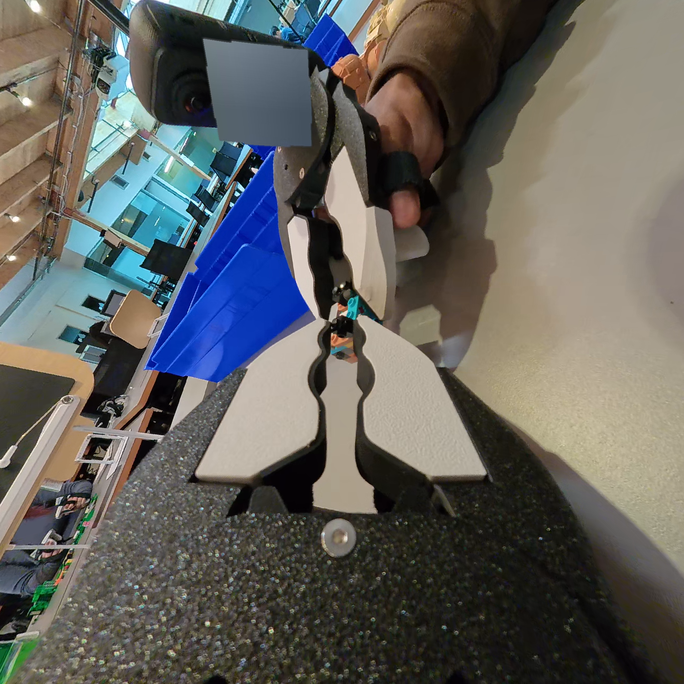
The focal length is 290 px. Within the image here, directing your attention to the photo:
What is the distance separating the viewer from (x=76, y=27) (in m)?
3.804

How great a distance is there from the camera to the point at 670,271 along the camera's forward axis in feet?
0.386

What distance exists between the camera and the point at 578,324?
13.4 centimetres

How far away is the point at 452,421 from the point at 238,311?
0.974 ft

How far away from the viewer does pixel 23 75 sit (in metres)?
3.825

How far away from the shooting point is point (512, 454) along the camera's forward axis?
68mm

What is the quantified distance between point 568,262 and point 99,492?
2.093 metres

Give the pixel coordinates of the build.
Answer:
(353, 309)

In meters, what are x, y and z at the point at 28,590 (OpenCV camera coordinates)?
(-1.561, 1.235, 1.428)

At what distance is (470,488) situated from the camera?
61 mm

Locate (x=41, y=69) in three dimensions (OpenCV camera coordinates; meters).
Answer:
(-4.216, -3.821, 4.027)

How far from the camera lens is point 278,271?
28.4 cm

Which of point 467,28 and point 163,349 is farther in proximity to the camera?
point 163,349

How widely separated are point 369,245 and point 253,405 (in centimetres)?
9.7

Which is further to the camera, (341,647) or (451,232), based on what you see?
(451,232)

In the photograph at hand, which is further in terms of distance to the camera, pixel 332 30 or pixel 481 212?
pixel 332 30

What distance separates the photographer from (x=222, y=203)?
2.862 m

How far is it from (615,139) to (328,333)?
0.632 feet
